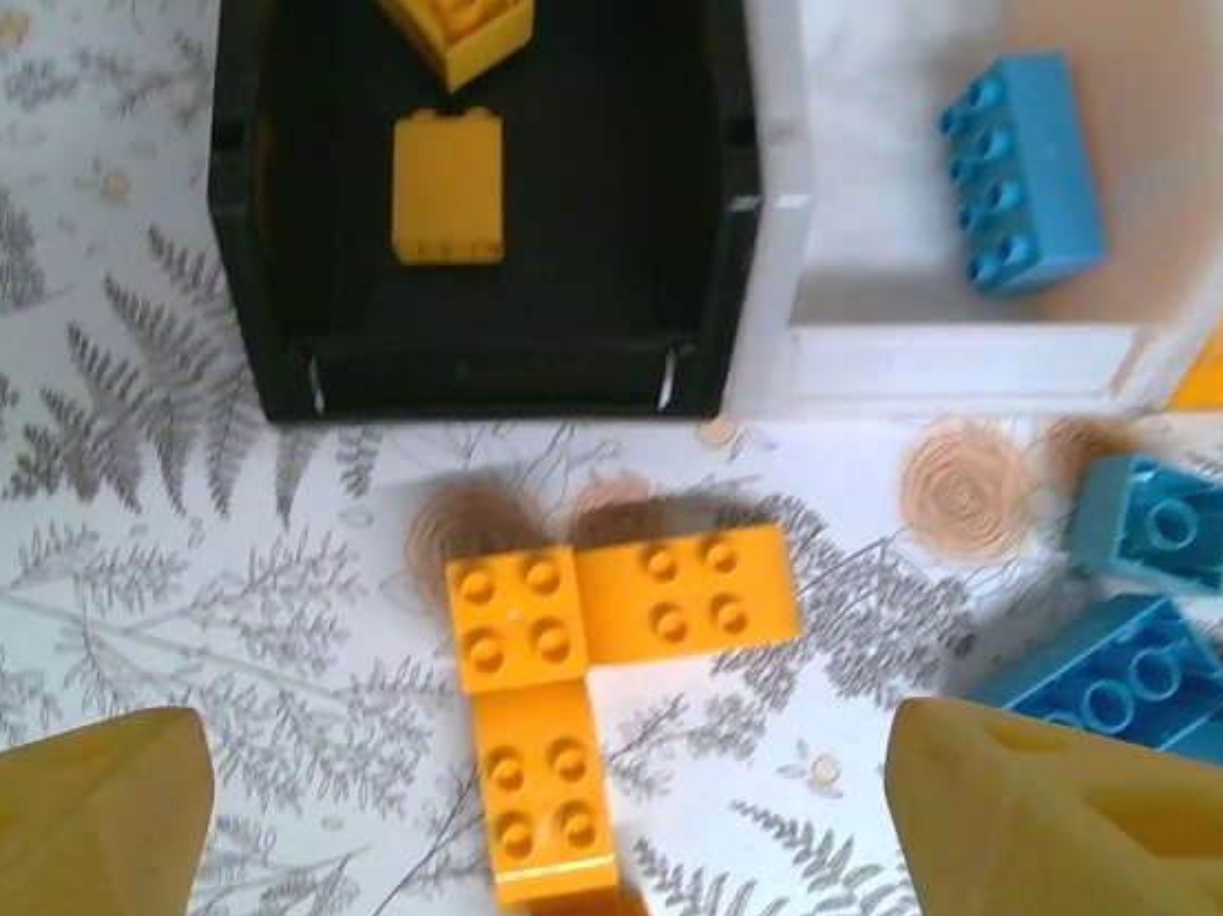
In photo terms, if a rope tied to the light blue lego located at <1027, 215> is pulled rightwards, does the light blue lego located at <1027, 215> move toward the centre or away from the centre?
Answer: away from the centre
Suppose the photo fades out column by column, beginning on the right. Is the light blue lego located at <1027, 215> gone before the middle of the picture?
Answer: yes
